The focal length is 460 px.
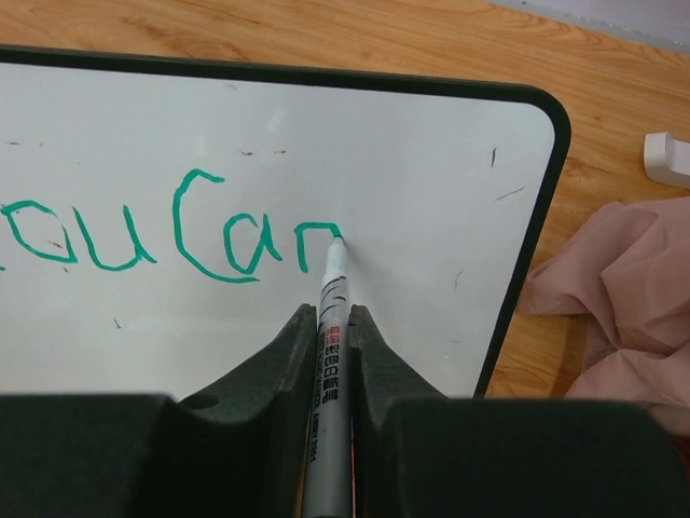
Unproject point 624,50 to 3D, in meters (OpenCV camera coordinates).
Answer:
(0.252, -0.188, 0.407)

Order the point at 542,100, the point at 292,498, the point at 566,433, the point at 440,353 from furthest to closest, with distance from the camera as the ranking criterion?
the point at 440,353, the point at 542,100, the point at 292,498, the point at 566,433

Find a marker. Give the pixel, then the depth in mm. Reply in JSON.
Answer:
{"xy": [333, 270], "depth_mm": 169}

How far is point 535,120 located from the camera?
15.3 centimetres

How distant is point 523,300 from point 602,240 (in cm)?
6.4

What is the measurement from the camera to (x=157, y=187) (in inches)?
7.15

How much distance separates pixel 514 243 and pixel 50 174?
185 millimetres

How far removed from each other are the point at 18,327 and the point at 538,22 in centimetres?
46.4

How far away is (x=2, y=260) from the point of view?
0.696 ft

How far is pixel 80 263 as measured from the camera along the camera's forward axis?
0.685ft

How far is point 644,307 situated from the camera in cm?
24.3

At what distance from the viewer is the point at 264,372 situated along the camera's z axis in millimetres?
91

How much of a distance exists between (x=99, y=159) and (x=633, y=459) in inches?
7.55

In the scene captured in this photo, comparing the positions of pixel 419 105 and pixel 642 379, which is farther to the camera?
pixel 642 379

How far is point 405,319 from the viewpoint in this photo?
8.25 inches

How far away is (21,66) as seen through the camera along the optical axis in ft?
0.52

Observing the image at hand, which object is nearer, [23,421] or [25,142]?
[23,421]

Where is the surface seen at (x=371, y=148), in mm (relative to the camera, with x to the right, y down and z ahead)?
(9, -39, 163)
